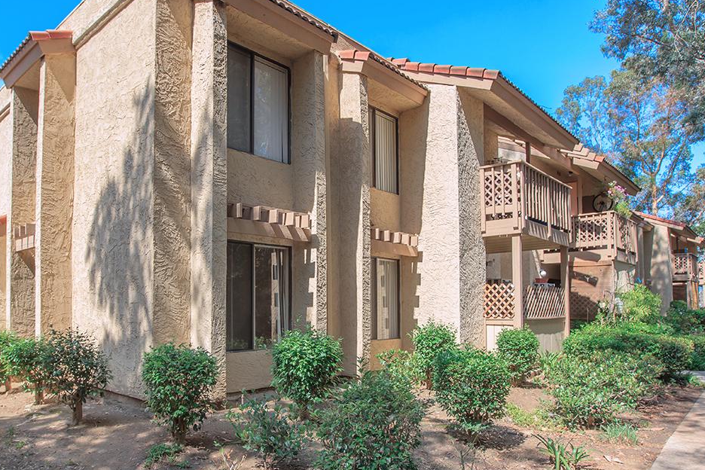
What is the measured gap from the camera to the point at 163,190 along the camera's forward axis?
313 inches

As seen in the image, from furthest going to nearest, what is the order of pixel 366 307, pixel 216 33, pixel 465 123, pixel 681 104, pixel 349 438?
pixel 681 104, pixel 465 123, pixel 366 307, pixel 216 33, pixel 349 438

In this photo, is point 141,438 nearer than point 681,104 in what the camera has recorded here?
Yes

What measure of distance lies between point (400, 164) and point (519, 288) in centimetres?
404

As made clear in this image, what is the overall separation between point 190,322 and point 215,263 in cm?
100

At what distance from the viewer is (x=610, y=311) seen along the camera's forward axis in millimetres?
18147

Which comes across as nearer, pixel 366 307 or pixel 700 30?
pixel 366 307

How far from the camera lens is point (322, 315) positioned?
9376mm

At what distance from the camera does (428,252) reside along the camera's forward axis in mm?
12703

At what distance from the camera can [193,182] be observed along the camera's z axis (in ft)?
27.2

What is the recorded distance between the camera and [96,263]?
8.97 m

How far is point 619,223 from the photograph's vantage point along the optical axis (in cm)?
1812

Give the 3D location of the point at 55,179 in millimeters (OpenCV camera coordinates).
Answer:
(-5401, -1007, 9896)

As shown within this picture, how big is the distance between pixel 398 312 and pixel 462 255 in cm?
204

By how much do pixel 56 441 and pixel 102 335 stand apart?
90.1 inches

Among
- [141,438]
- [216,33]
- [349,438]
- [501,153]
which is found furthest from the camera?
[501,153]

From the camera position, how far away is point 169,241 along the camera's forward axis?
799 cm

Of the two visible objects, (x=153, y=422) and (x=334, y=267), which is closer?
(x=153, y=422)

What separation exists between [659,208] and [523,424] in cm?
3731

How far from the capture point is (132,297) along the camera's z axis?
8058 mm

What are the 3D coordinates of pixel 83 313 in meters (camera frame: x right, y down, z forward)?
(-4.53, 1.32, 9.18)

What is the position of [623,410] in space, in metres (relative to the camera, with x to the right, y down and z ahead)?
(4.04, 2.63, 8.30)

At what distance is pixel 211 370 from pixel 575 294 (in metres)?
18.9
